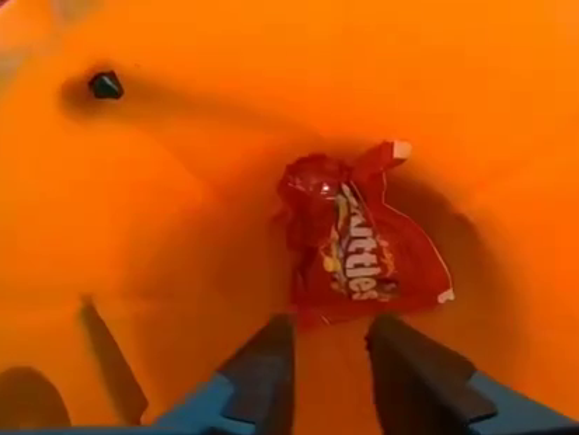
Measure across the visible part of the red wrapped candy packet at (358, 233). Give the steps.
Real span ~ 5.4 cm
Endpoints: (288, 246), (417, 223)
Apparent span = sqrt((417 - 288)**2 + (246 - 223)**2) = 131 px
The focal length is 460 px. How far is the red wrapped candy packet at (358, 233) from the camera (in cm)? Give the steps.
Depth = focal length * real span / apparent span = 460 * 5.4 / 131 = 19.0 cm
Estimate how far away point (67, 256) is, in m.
0.119
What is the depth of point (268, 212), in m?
0.182
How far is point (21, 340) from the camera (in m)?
0.110
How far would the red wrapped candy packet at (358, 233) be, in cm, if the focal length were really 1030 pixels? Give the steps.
Depth = focal length * real span / apparent span = 1030 * 5.4 / 131 = 42.5 cm
